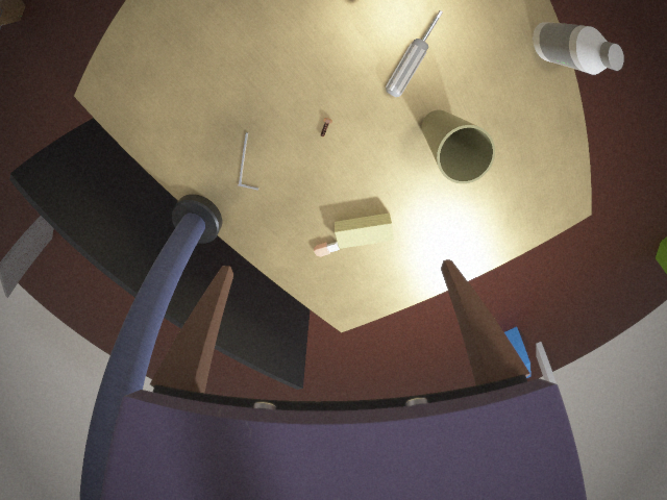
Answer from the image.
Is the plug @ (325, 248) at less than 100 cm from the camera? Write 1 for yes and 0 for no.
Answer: 1
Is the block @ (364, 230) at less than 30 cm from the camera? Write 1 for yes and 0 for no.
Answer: 0
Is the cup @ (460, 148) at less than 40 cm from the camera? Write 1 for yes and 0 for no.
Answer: 1
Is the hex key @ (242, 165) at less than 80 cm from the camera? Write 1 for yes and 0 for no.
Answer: 1
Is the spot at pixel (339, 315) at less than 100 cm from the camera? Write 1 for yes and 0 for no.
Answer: 1
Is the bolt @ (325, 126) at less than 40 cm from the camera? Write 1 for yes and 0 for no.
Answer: 1
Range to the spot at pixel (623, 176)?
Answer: Approximately 95.2 cm
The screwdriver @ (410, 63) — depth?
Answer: Approximately 25.3 cm
